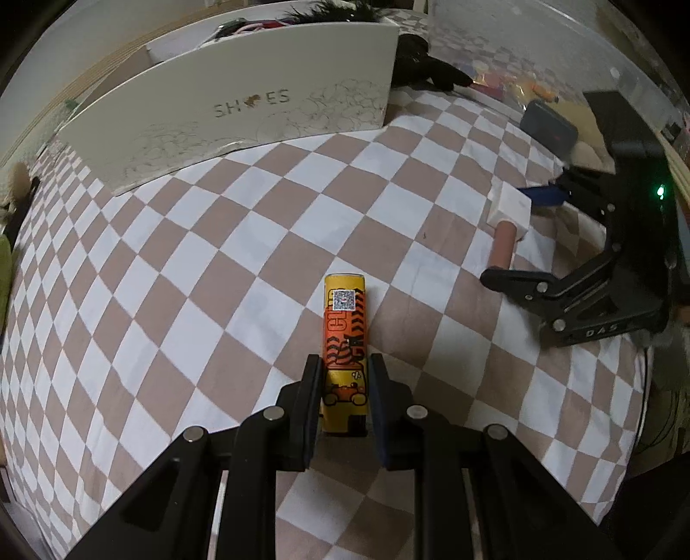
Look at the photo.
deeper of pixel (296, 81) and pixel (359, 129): Pixel (359, 129).
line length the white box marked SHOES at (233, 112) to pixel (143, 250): 138 millimeters.
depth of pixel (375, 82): 173 millimeters.
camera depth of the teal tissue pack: No teal tissue pack visible.
